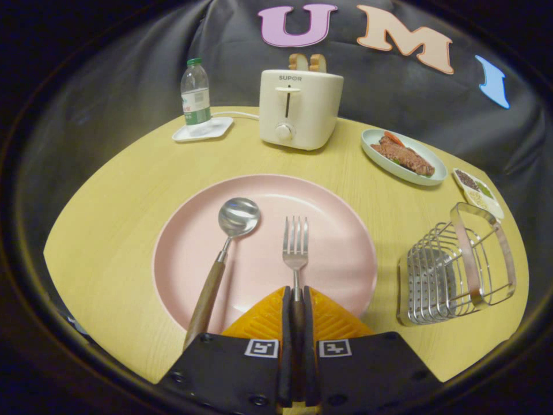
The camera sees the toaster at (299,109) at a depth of 25.8cm.
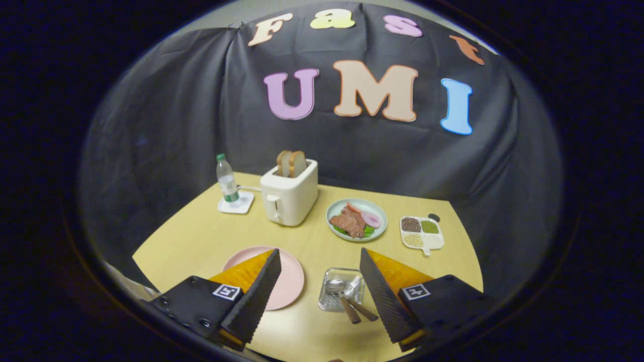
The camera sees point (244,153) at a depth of 85.7cm.
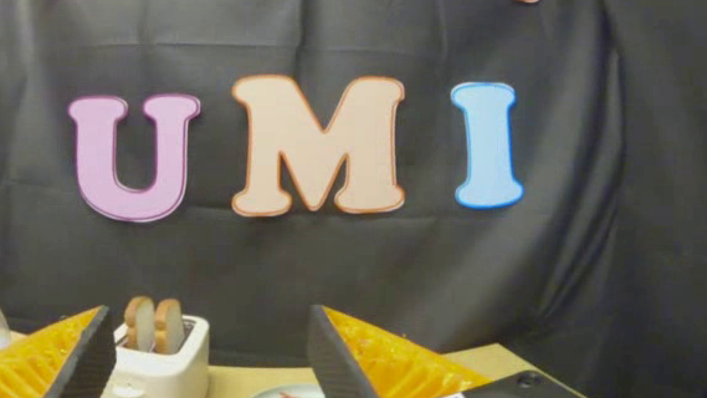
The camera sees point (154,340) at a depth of 46.6cm.
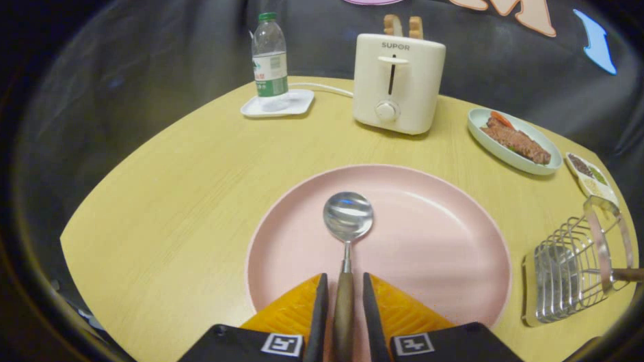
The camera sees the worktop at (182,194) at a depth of 25.5cm.
